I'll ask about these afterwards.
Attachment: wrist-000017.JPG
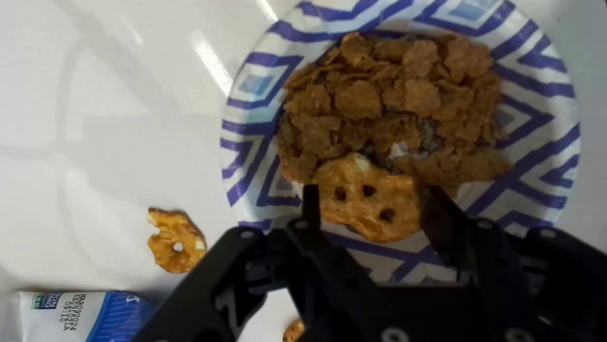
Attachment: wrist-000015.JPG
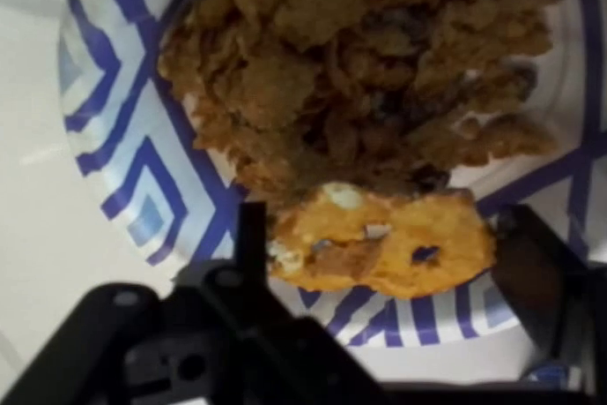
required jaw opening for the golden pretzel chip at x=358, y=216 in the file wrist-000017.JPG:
3.4 cm
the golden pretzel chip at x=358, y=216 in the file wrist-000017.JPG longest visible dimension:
5.4 cm
